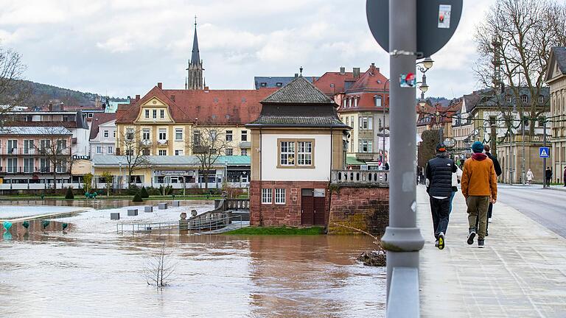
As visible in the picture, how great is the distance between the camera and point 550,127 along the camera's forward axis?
78.1m

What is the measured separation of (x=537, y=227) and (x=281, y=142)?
32972 millimetres

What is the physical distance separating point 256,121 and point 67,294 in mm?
26723

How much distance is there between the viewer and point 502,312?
9.33m

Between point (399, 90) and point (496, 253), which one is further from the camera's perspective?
point (496, 253)

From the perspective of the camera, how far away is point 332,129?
170 feet

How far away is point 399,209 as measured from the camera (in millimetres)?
4699

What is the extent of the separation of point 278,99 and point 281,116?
1.10m

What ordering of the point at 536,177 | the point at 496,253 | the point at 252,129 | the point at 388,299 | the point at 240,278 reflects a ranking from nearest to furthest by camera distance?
the point at 388,299, the point at 496,253, the point at 240,278, the point at 252,129, the point at 536,177

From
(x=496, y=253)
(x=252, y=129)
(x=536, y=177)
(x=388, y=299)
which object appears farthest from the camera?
(x=536, y=177)

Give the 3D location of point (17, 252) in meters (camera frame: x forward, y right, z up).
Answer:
(40.56, -12.41, -4.39)

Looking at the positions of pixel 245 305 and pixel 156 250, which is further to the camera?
pixel 156 250

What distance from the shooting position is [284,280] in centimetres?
3055

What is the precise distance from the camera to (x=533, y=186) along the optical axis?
5872cm

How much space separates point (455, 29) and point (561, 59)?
65.4m

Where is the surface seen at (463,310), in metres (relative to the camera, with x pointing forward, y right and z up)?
(9.34, 1.94, -1.63)

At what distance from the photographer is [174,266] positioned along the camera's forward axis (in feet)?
113

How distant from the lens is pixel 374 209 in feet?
164

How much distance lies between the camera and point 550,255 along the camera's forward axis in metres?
14.7

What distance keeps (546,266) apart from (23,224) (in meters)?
47.8

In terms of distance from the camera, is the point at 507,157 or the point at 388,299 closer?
the point at 388,299

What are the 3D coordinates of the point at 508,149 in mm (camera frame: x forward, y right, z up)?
(77938, 20203, 827)

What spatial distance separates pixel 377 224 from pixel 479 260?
121 ft
